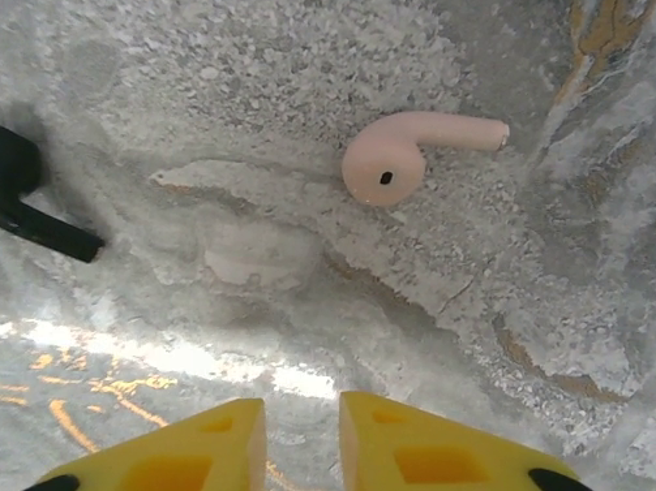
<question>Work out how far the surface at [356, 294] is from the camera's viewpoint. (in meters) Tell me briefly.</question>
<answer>In camera coordinates, the surface at [356, 294] has a depth of 0.113 meters.</answer>
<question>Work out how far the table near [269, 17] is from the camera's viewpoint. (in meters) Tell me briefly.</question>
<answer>In camera coordinates, the table near [269, 17] has a depth of 0.095 meters.</answer>
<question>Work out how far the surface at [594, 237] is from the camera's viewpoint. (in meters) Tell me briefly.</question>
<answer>In camera coordinates, the surface at [594, 237] has a depth of 0.112 meters.</answer>
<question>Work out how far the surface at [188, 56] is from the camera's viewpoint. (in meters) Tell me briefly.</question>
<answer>In camera coordinates, the surface at [188, 56] has a depth of 0.096 meters.</answer>
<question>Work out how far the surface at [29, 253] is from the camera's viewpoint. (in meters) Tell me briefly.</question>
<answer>In camera coordinates, the surface at [29, 253] has a depth of 0.105 meters.</answer>
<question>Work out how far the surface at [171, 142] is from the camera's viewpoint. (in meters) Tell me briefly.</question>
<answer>In camera coordinates, the surface at [171, 142] has a depth of 0.101 meters.</answer>
